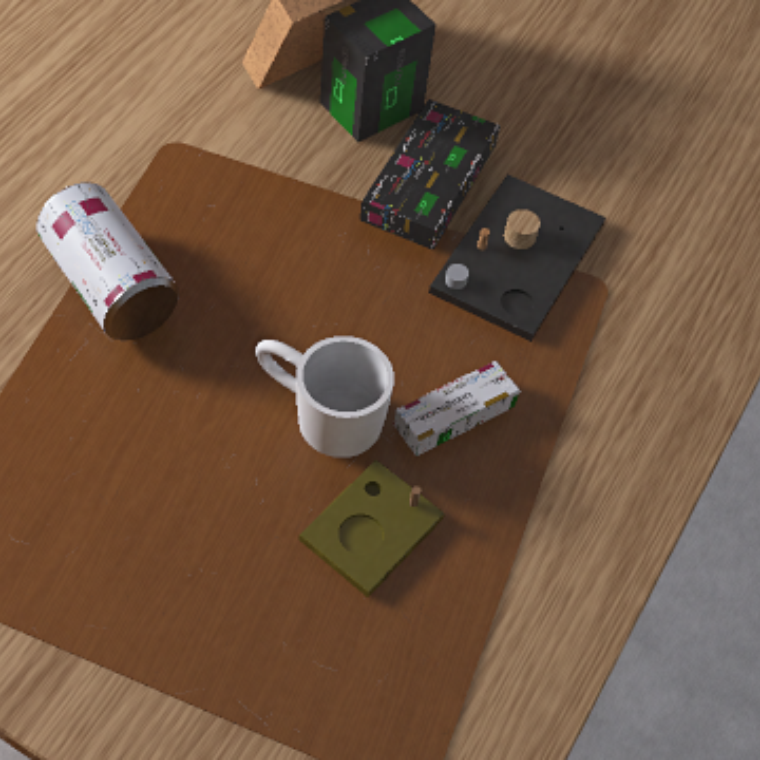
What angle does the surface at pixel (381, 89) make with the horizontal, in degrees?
90
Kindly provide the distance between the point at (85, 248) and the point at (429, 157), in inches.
12
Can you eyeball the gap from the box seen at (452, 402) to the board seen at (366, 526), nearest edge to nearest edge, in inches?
1
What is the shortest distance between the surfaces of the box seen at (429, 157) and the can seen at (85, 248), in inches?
7
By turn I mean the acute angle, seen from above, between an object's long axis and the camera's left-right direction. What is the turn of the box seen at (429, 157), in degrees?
65
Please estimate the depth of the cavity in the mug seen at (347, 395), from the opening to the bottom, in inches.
2
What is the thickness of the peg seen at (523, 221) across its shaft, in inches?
1
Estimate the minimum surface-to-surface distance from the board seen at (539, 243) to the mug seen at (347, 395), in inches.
4
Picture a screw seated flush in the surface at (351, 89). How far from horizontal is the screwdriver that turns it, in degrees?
0
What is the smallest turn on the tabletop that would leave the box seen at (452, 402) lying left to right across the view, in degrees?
32
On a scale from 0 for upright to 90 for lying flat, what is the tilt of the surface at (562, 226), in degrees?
90
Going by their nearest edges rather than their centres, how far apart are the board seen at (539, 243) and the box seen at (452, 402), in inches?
2
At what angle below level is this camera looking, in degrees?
56
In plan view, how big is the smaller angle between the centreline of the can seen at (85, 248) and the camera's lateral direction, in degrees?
55
